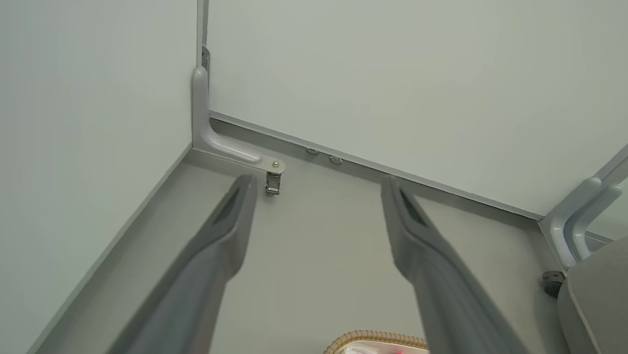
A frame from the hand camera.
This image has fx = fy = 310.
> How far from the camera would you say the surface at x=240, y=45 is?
Its depth is about 69.7 cm.
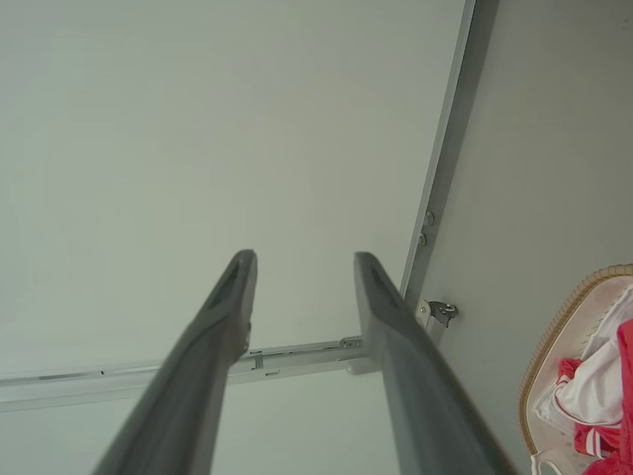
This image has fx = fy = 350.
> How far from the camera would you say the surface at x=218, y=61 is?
Its depth is about 60.6 cm.
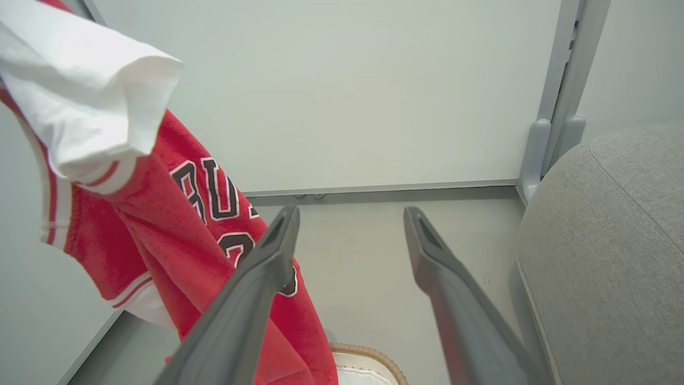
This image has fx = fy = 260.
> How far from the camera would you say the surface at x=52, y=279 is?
Its depth is about 48.2 cm.
